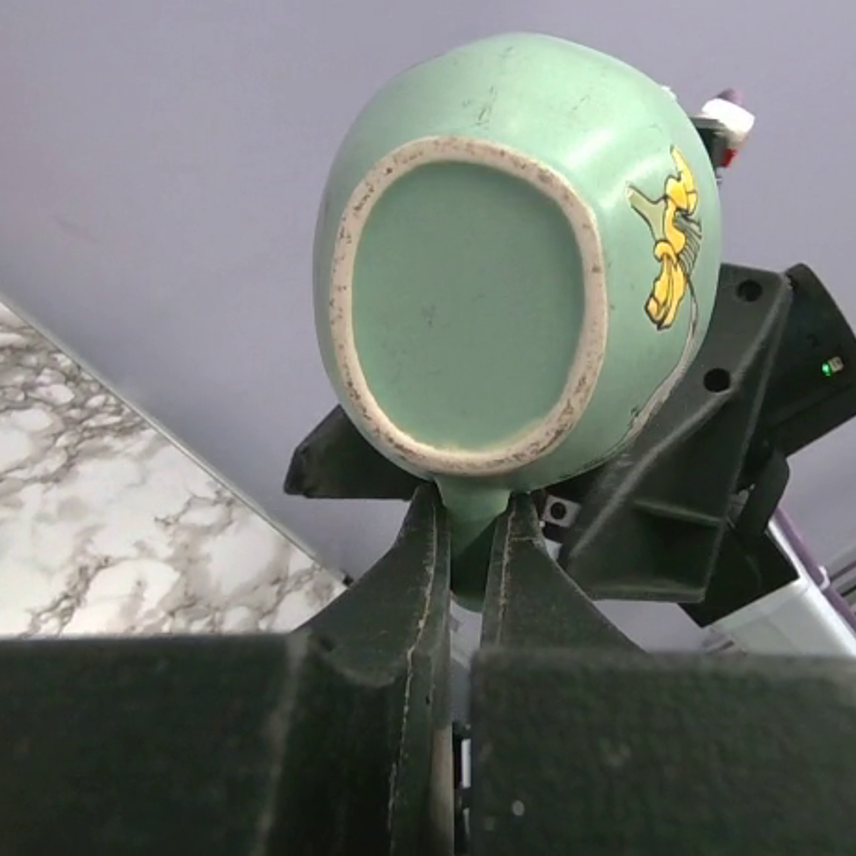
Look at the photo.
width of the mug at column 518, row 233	0.073 m.
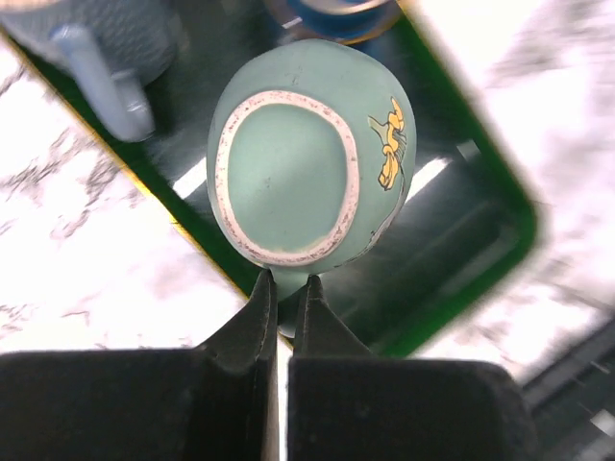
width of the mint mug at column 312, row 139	0.074 m.
